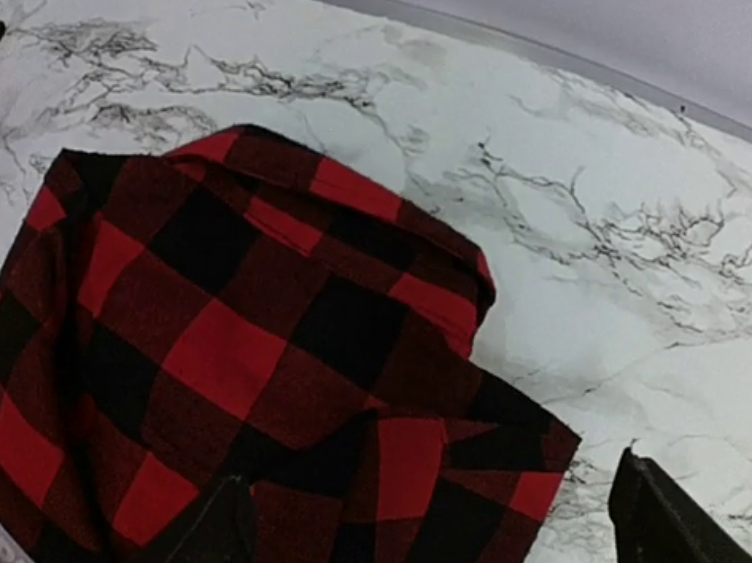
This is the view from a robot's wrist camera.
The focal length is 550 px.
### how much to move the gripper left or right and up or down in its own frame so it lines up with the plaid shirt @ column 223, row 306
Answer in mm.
Left 81 millimeters and down 37 millimeters

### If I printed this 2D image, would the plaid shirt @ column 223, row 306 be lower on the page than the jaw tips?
No

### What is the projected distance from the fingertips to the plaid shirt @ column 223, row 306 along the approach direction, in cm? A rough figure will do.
12 centimeters

